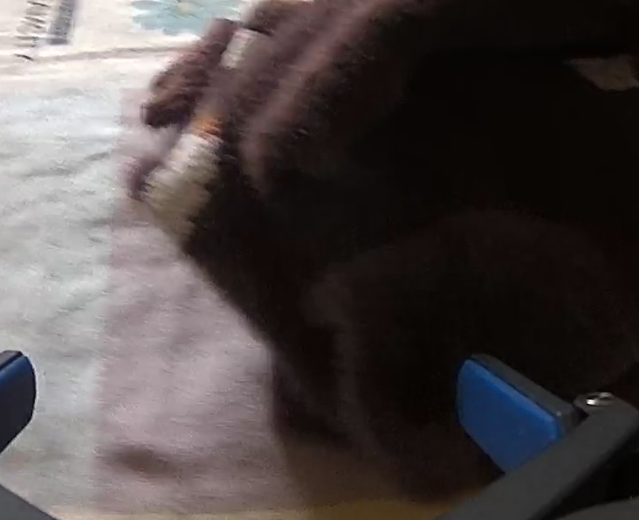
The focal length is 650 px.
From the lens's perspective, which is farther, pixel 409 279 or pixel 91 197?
pixel 91 197

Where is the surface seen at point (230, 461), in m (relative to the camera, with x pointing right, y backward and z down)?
(-0.030, -0.226, 0.072)

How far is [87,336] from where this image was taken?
0.244m

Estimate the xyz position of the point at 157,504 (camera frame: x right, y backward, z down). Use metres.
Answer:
(-0.054, -0.213, 0.086)

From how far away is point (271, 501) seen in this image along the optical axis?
0.725 ft

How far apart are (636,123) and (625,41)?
0.028m

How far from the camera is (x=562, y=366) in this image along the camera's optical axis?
18.7 cm

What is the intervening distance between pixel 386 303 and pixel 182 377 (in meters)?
0.097

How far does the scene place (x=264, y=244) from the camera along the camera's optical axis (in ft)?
0.626

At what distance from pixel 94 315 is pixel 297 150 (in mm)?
123

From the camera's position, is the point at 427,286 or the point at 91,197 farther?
the point at 91,197

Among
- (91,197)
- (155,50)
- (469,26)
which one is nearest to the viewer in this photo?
(469,26)

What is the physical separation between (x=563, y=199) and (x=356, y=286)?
0.068m

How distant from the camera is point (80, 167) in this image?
0.293 m

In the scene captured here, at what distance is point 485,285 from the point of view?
182 millimetres

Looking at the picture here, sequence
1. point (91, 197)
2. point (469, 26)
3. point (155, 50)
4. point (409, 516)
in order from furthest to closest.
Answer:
point (155, 50) → point (91, 197) → point (409, 516) → point (469, 26)

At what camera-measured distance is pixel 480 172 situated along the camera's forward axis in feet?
0.613

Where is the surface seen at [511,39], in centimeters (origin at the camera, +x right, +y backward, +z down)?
(5.9, -18.4, -6.4)

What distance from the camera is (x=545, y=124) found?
0.192m

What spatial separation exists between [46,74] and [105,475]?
9.15 inches

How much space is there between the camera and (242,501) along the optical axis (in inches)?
8.65

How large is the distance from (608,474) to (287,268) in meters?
0.121

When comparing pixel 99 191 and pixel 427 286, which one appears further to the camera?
pixel 99 191
